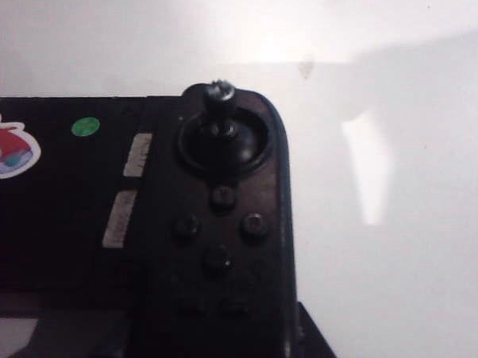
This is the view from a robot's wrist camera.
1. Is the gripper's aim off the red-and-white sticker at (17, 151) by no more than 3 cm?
no
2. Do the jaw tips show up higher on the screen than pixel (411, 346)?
Yes.
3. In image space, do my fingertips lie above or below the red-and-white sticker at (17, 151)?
In the picture, the fingertips are below the red-and-white sticker at (17, 151).
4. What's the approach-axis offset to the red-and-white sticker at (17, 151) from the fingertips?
Roughly 1.8 in ahead of the tips.
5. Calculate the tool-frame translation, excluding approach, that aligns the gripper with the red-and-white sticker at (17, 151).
Shift 2.8 in left and 0.8 in up.
